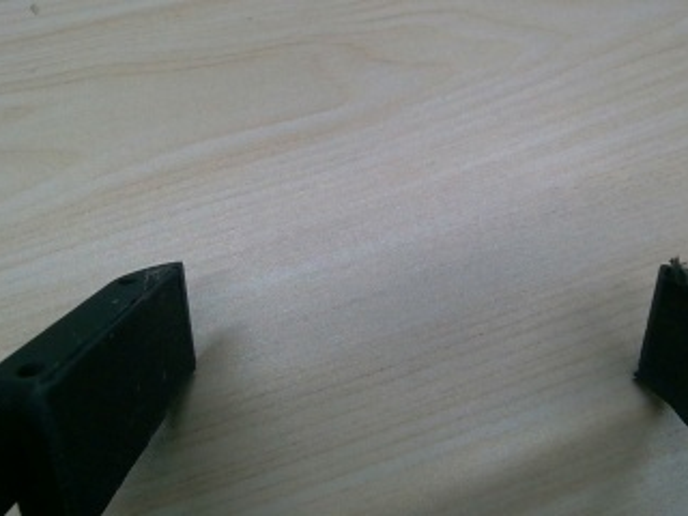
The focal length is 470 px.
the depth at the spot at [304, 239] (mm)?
In camera coordinates, the spot at [304, 239] has a depth of 114 mm.

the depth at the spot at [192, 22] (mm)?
In camera coordinates, the spot at [192, 22] has a depth of 154 mm.

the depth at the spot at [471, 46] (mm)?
In camera coordinates, the spot at [471, 46] has a depth of 141 mm.

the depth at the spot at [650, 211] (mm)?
In camera coordinates, the spot at [650, 211] has a depth of 111 mm.

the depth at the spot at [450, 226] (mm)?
In camera coordinates, the spot at [450, 226] has a depth of 113 mm.

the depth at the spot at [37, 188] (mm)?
In camera coordinates, the spot at [37, 188] has a depth of 127 mm.

